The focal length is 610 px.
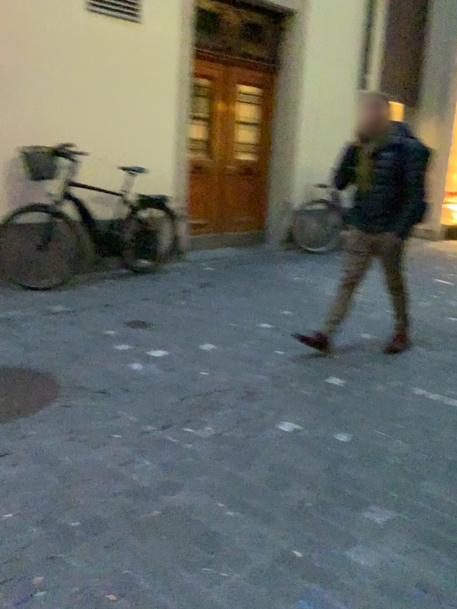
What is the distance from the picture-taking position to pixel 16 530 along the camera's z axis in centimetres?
208

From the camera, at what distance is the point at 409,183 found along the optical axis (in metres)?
3.79

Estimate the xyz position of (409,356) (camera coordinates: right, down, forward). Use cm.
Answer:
(118, 34, 393)

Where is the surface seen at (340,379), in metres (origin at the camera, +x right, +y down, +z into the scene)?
(0.65, 0.43, 3.50)

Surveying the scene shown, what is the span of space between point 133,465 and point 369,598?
1.10 m

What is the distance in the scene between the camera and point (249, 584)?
1.83 meters

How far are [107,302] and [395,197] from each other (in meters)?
2.35

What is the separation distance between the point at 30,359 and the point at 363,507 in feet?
7.27

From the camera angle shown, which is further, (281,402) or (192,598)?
(281,402)

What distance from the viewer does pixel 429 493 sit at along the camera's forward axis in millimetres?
2318

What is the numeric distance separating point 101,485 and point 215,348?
67.0 inches

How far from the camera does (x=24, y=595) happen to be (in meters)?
1.78

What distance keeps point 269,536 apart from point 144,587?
0.46 m

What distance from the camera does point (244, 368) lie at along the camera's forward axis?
364 centimetres

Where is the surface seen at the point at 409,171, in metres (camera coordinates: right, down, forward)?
(1.13, -0.83, 3.75)

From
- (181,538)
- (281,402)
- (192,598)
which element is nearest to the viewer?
(192,598)

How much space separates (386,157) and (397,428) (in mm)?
1682

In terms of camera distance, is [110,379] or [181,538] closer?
[181,538]

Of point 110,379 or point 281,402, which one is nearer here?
point 281,402

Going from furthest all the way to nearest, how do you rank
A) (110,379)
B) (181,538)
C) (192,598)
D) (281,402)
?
(110,379) → (281,402) → (181,538) → (192,598)

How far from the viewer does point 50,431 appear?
2.80 metres

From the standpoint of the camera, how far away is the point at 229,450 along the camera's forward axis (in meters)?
2.63

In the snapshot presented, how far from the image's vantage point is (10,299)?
4738 millimetres
